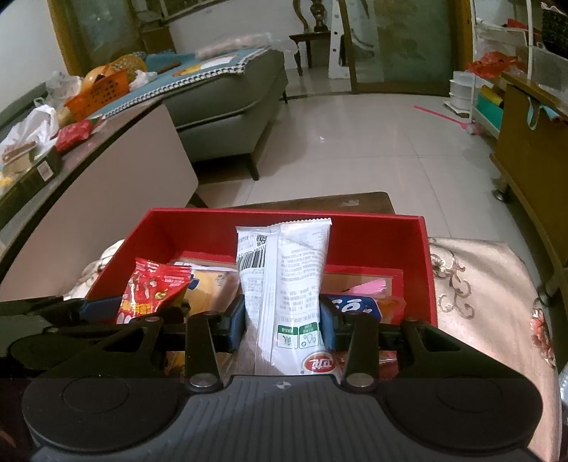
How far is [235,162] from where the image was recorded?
40.59 inches

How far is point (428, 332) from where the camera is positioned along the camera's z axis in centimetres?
7.7

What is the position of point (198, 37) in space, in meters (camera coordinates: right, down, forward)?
(-0.966, -2.323, 2.244)

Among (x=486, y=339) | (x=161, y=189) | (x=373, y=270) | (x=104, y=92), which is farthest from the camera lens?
(x=104, y=92)

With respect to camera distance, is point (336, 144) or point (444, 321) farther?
point (336, 144)

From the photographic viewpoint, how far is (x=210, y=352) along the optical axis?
6.9cm

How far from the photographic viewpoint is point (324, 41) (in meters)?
1.97

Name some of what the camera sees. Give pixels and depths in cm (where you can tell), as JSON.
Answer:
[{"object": "grey sofa", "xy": [226, 103], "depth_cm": 67.2}, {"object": "wooden cabinet", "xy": [532, 152]}, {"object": "red bag", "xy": [153, 291], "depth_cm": 18.9}, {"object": "white snack packet", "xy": [284, 277], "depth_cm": 13.8}, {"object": "patterned cloth", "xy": [479, 284], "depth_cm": 21.2}]

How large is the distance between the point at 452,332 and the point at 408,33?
1.73 meters

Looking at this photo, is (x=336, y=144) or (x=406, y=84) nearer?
(x=336, y=144)

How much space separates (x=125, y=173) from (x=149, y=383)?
54.0 cm

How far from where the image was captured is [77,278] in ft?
1.16

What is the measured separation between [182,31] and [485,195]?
331.3 cm

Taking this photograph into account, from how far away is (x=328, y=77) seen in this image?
6.010 feet

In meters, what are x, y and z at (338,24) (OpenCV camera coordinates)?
(0.405, -1.592, 1.429)

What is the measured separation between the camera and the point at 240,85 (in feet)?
2.09

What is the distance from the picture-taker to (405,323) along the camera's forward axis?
0.09 meters

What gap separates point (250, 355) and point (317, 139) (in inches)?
42.47
